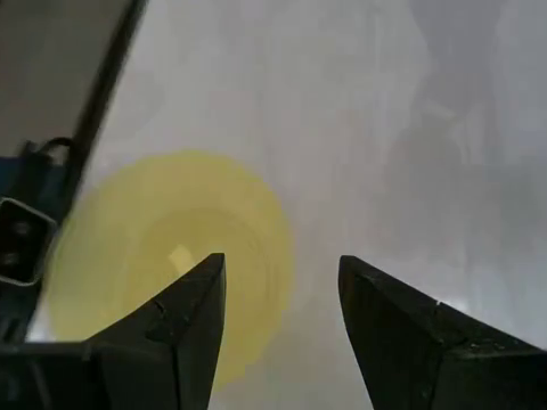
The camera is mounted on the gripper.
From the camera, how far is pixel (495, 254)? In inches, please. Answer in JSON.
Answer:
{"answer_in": 7.4}
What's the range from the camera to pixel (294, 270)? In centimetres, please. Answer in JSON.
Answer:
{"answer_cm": 20.1}
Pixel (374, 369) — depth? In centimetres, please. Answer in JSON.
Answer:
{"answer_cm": 8.4}
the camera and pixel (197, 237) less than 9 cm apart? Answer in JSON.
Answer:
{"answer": false}
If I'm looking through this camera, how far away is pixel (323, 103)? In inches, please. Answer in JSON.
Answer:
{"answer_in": 9.5}
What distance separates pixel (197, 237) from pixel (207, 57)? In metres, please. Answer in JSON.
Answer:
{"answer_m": 0.142}
